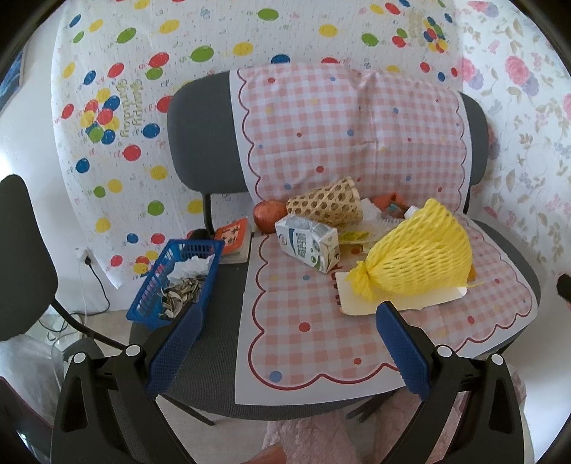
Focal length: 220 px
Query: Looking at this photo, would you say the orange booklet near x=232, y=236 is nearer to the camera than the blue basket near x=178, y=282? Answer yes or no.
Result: no
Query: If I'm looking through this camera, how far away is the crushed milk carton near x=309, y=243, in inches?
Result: 13.3
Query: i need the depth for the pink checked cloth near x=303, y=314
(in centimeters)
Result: 29.3
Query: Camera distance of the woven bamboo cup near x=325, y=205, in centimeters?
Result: 39.6
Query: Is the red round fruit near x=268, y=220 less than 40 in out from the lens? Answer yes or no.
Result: yes
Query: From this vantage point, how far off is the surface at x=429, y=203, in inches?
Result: 7.2
